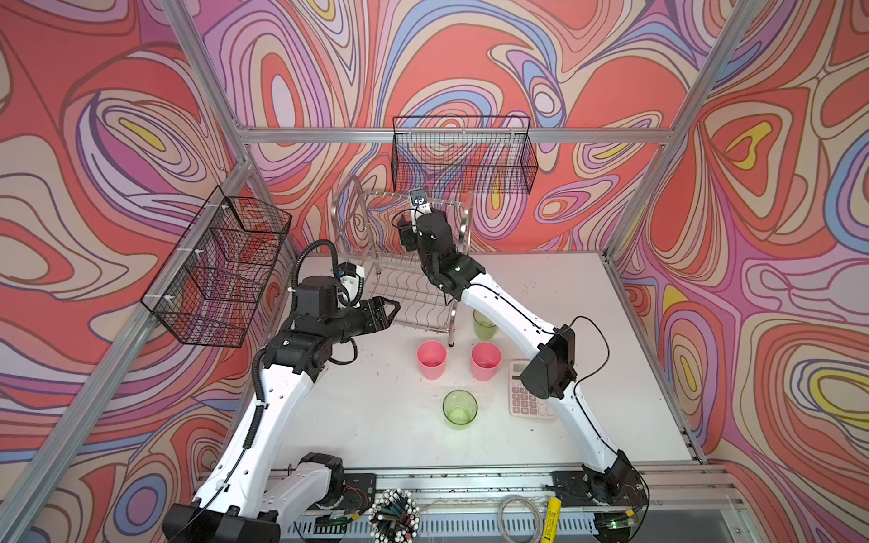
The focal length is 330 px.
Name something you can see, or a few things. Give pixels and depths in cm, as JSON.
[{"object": "near green translucent cup", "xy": [460, 406], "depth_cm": 86.0}, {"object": "bundle of coloured cables", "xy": [394, 509], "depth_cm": 60.1}]
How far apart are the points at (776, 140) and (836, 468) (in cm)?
60.7
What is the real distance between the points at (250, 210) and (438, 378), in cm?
73.1
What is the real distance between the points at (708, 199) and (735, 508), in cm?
71.4
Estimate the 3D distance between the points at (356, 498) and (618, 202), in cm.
116.6
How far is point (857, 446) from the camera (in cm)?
53.2
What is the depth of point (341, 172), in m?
1.03
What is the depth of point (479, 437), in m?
0.83
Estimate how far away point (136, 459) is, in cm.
61.0
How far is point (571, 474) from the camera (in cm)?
76.4
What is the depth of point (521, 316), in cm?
60.3
